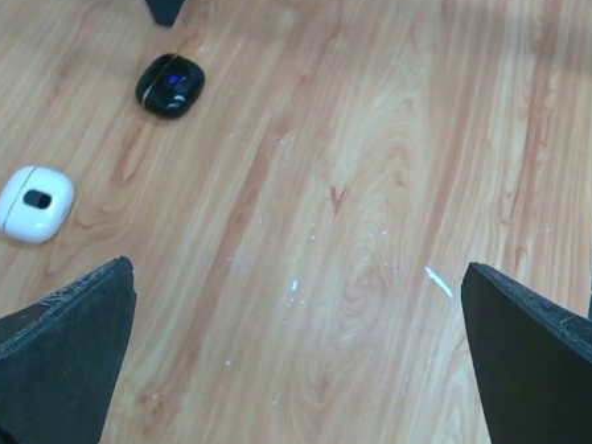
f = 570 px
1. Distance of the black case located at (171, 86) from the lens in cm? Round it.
44
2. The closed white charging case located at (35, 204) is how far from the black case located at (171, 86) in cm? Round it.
13
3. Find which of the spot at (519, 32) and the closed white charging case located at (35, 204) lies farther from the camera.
spot at (519, 32)
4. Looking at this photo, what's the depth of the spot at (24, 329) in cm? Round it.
10
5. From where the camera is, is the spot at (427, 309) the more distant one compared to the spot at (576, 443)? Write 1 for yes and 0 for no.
1
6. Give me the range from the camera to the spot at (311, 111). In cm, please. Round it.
46
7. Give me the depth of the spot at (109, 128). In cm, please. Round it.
44
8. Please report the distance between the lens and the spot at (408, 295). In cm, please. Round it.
41
